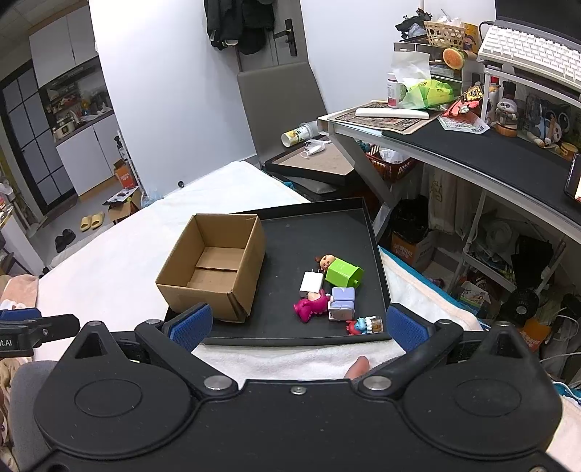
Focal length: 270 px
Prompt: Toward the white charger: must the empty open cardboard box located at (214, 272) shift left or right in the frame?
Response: Right

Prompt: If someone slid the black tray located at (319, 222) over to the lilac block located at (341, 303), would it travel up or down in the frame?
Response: Down

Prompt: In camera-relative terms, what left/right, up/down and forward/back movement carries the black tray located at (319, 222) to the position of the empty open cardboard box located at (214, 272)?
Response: 23.2 cm to the left, 11.5 cm down, 8.4 cm back

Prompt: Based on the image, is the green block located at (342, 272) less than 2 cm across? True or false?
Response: False

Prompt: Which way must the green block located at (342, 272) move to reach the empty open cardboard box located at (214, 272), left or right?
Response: Left

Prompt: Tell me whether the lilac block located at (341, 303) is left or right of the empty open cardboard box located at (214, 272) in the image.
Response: Right

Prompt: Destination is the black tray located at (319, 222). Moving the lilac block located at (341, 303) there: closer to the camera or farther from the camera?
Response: Farther

